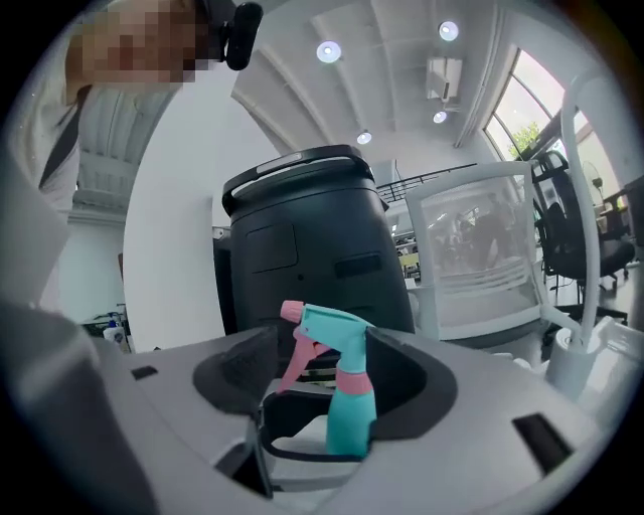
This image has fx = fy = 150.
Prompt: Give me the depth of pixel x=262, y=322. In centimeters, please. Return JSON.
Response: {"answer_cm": 38.9}

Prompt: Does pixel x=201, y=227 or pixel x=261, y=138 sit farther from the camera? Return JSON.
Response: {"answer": "pixel x=261, y=138"}

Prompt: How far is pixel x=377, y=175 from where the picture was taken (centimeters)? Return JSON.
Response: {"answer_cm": 525.1}

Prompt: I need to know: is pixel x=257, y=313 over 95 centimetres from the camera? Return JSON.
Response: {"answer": false}

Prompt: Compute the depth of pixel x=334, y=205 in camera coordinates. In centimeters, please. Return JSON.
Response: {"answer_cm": 38.5}

